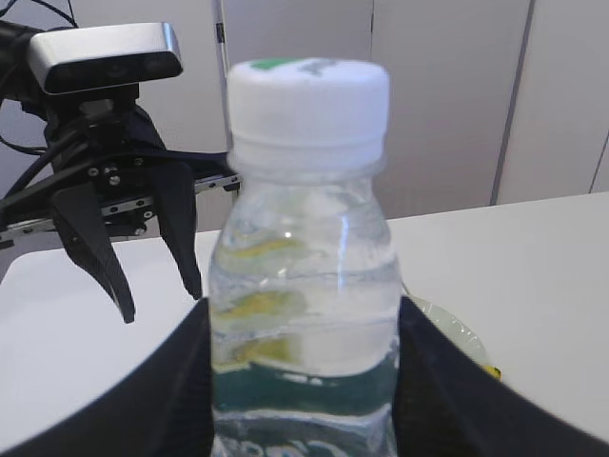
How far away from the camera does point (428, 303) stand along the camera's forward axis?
61.8 cm

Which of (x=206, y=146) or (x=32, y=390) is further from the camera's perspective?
(x=206, y=146)

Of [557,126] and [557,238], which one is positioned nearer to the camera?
[557,238]

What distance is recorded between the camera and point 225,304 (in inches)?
3.79

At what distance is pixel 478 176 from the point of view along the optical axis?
151.4 cm

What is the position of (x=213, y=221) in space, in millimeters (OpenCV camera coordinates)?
(-298, 34, 1494)

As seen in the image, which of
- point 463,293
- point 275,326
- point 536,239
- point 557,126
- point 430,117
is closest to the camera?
point 275,326

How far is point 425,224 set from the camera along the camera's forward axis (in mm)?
892

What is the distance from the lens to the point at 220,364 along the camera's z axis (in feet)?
0.311

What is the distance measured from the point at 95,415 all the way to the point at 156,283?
716 mm

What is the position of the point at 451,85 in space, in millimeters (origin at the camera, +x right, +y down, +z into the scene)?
(418, -363, 1355)

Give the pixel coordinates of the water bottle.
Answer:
[307, 277]

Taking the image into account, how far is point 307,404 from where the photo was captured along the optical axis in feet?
0.293

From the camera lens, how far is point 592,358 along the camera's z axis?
598mm

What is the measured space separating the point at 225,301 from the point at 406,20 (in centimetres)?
131.0

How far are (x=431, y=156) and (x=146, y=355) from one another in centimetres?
110.9

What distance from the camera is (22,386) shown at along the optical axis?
0.574 metres

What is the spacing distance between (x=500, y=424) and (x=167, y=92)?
4.351 ft
